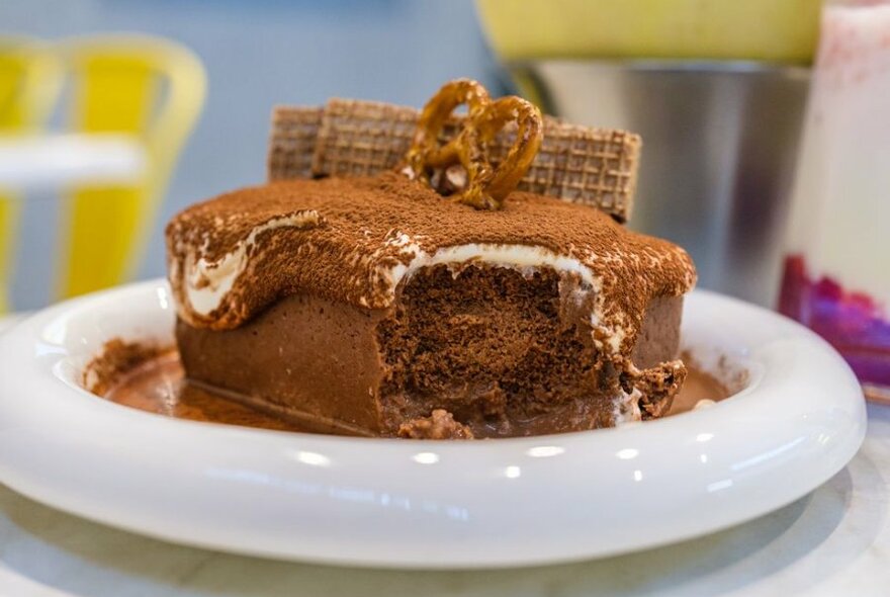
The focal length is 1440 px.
What's the distance between the twisted pretzel @ (x=474, y=143) and the chocolate cake slice @ (x=430, y=296)?
Taking depth into account, the twisted pretzel @ (x=474, y=143) and the chocolate cake slice @ (x=430, y=296) are 0.048 metres apart.
What's the distance between the cake crumb @ (x=435, y=427) and point (x=290, y=328)?
Taking depth into account, the cake crumb @ (x=435, y=427) and point (x=290, y=328) are 0.058 metres apart.
What's the distance between point (x=189, y=287) and point (x=472, y=240)?
Taking depth into account, point (x=189, y=287) and point (x=472, y=240) are 0.090 metres apart.
what depth is point (x=472, y=240) at
Seen from the camera, point (x=472, y=240) lies at a depth of 0.324 metres.
Estimate the distance from the camera to the twisted pretzel @ (x=474, y=143).
From the viewpoint of this photo, the twisted pretzel @ (x=474, y=143) is 0.359 metres away.
the depth at point (x=290, y=328)?
The picture puts point (x=290, y=328) at a depth of 0.356 metres.
How far off is point (x=512, y=357) from whoever took this picture?
Along the camera's viewing axis, point (x=512, y=357) is 0.337 metres out.
